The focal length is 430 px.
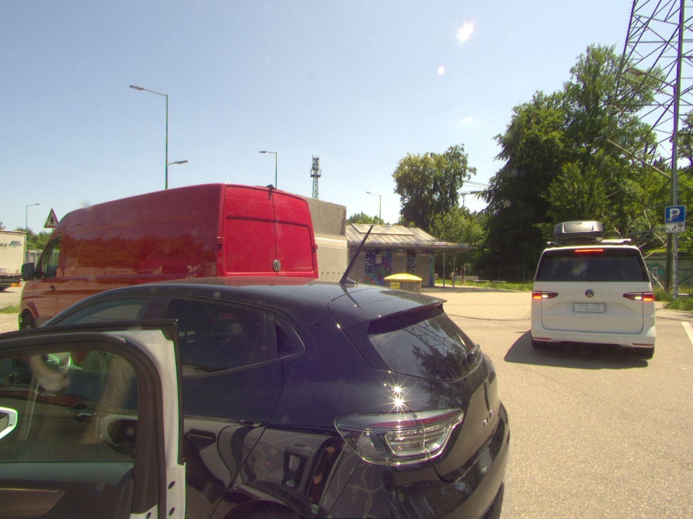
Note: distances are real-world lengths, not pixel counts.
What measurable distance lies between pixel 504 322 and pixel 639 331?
5644mm

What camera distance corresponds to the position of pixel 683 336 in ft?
31.0

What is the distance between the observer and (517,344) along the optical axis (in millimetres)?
8284

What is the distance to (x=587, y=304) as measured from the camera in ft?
22.6

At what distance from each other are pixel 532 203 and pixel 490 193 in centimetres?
508

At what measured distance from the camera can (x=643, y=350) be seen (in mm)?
6788

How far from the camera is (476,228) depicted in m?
73.5

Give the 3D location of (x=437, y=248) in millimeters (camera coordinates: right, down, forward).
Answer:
(6442, -705, 28913)

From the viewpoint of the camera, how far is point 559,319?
23.2 ft

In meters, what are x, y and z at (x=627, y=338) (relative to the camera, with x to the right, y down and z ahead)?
(4.41, 1.18, 6.52)

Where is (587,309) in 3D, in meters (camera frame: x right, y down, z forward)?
(3.99, 0.78, 6.88)

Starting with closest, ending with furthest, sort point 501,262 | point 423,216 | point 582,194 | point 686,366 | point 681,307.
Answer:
point 686,366, point 681,307, point 582,194, point 501,262, point 423,216

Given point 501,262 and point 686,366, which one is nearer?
point 686,366

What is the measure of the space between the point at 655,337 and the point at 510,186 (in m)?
45.5

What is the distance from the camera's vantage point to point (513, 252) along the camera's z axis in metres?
54.2

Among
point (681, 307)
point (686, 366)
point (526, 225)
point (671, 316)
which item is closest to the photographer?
point (686, 366)

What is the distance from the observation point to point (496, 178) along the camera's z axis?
183 feet

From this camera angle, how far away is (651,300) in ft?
21.3

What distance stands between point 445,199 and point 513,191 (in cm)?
1336

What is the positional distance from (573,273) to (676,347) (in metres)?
3.03

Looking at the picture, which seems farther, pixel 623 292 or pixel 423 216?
pixel 423 216

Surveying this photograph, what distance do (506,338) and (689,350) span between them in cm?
317
